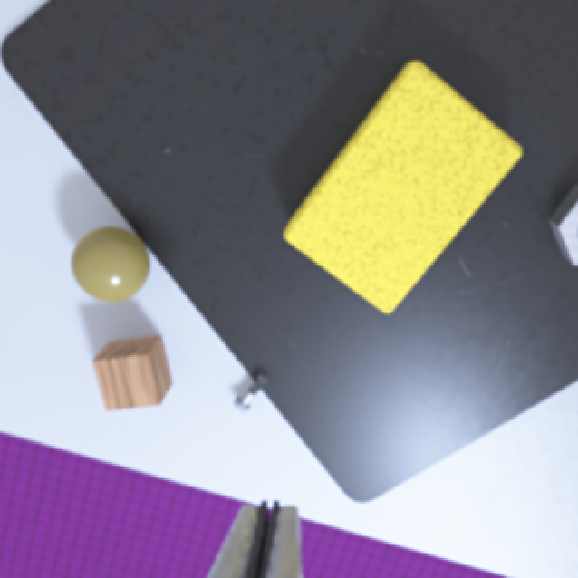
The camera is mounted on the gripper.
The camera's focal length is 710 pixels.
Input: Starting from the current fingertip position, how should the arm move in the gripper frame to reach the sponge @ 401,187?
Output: 3.7cm right, 0.6cm up, 25.6cm forward
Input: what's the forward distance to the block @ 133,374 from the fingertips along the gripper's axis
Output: 25.9cm
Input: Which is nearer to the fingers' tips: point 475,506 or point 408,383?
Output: point 408,383
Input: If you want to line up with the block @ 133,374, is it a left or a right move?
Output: left
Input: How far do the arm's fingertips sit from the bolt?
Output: 30.6cm
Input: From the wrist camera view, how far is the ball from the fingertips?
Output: 27.5cm
